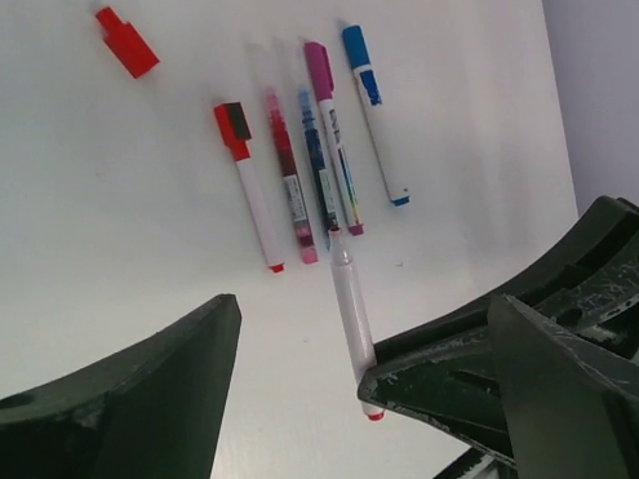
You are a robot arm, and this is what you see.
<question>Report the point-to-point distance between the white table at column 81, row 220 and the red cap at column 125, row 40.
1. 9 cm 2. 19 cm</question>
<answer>1. 9 cm</answer>
